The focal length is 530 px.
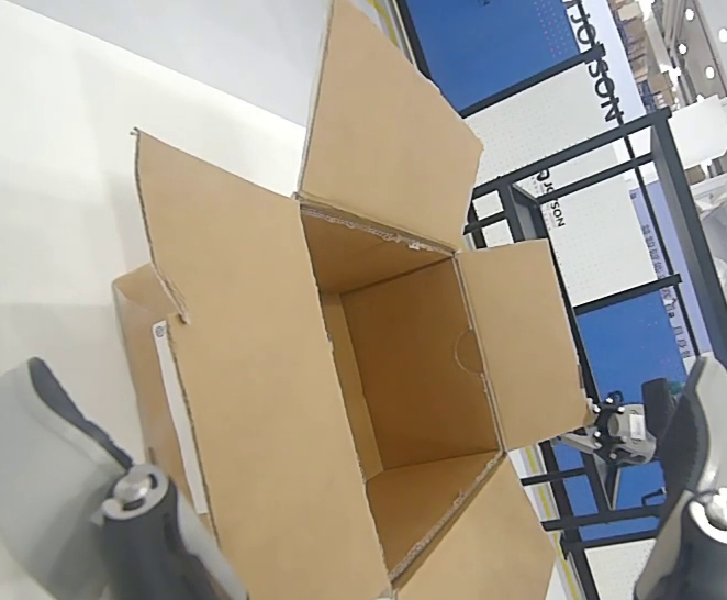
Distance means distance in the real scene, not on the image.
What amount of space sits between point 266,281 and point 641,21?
6920mm

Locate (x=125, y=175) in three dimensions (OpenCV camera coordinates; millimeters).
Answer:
(-180, -94, 431)

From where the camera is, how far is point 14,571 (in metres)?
0.277

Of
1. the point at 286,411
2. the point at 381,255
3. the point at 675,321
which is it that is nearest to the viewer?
the point at 286,411

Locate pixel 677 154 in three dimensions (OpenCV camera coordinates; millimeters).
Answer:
(607, -287, 966)

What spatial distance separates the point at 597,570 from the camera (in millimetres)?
2947

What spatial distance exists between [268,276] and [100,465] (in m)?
0.180

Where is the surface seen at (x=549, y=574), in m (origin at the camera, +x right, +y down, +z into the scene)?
(0.182, 0.271, 0.480)

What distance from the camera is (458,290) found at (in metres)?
0.574

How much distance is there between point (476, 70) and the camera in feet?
10.475

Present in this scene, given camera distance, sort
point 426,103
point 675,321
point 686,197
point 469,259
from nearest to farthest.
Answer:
1. point 426,103
2. point 469,259
3. point 686,197
4. point 675,321

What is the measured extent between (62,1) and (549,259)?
1.290 meters

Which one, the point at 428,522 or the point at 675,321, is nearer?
the point at 428,522

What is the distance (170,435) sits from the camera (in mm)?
356

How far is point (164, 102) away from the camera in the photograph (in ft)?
1.628

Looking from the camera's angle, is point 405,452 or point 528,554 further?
point 405,452

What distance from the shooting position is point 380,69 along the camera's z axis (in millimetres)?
371

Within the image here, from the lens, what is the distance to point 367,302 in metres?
0.624

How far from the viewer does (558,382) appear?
564 mm

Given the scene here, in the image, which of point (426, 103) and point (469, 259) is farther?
point (469, 259)

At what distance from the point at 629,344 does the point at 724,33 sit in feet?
16.332

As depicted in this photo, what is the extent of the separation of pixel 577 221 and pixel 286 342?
2994 millimetres

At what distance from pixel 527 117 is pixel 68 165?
120.99 inches
